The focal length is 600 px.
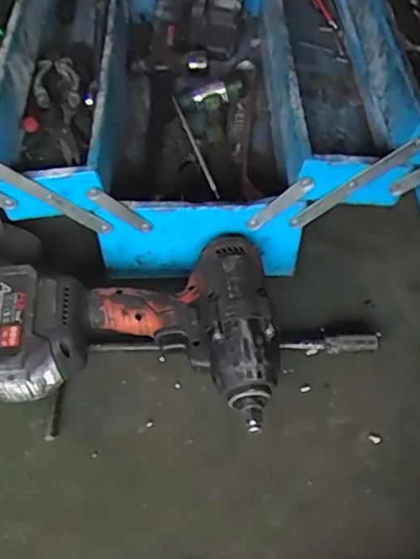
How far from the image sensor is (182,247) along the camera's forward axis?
606mm

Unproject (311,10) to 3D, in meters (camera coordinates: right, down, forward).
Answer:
(0.125, -0.335, 0.785)

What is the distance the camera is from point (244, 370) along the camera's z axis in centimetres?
49.2

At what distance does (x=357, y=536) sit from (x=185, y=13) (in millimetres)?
698

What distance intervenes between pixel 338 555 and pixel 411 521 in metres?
0.068

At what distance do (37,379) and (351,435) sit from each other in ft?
0.915

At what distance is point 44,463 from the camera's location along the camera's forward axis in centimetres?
50.9

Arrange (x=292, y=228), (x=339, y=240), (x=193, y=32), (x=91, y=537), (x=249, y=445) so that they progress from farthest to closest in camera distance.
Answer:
(x=193, y=32), (x=339, y=240), (x=292, y=228), (x=249, y=445), (x=91, y=537)

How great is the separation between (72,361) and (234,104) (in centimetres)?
43.4

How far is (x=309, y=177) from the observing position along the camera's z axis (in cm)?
54.4

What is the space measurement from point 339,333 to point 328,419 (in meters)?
0.091

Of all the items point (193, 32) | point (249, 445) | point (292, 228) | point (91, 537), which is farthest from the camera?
point (193, 32)

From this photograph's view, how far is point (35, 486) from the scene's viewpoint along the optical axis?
49.5cm

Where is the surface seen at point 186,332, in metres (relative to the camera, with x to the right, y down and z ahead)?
(-0.021, 0.048, 0.529)

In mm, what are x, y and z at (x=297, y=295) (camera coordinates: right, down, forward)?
(88, 17, 625)

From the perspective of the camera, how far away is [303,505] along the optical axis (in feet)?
1.606

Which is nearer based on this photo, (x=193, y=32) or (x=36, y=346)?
(x=36, y=346)

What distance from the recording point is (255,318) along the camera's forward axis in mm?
514

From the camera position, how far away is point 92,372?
0.554m

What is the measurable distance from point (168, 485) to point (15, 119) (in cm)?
36.5

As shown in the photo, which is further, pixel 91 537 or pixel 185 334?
pixel 185 334

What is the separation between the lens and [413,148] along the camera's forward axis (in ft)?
1.717
